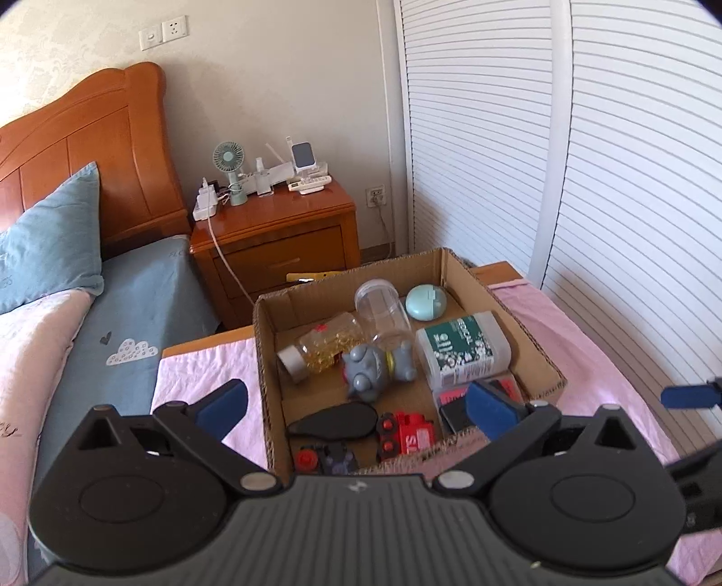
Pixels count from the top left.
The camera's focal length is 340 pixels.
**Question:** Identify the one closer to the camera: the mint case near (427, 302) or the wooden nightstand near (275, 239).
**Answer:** The mint case

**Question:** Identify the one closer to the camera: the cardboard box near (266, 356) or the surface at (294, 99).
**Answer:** The cardboard box near (266, 356)

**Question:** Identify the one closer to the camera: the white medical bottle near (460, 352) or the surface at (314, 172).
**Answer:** The white medical bottle near (460, 352)

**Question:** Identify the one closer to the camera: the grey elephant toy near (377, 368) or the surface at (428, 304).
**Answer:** The grey elephant toy near (377, 368)

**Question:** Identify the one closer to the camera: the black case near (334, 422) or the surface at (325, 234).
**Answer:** The black case near (334, 422)

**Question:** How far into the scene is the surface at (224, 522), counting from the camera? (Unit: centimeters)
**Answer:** 4.6 cm

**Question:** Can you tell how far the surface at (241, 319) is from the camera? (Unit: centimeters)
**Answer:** 100.5 cm

